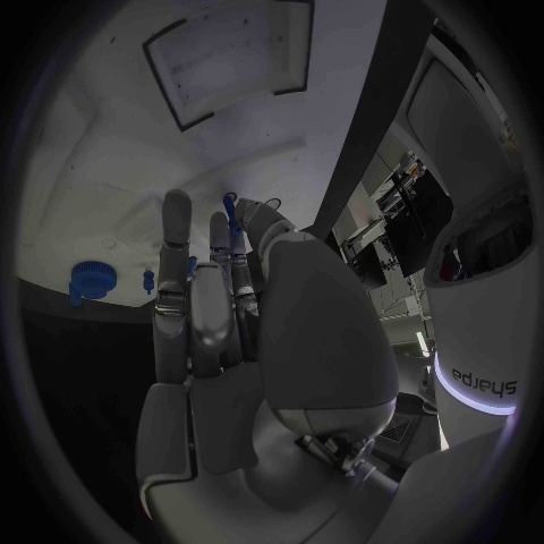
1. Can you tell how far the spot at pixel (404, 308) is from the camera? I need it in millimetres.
2637 mm
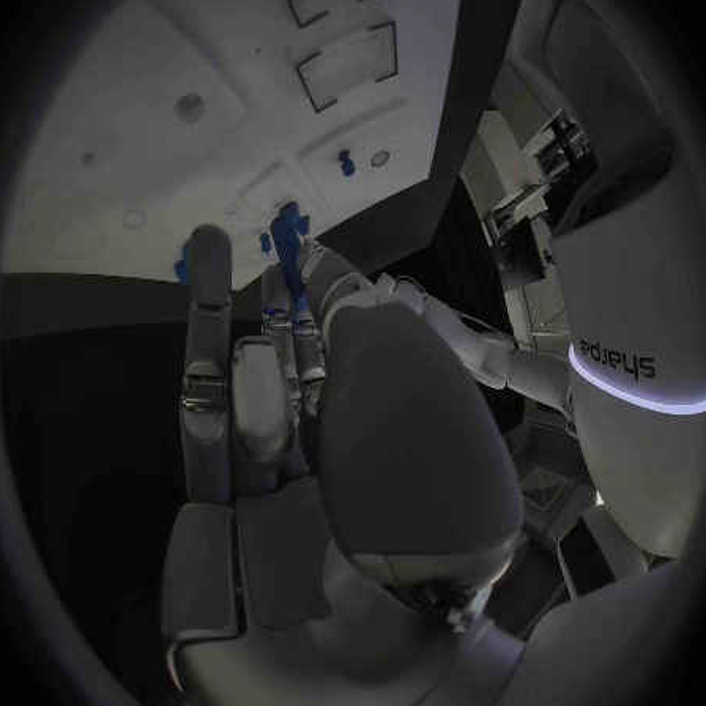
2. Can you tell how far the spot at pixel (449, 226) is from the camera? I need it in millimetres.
1196 mm
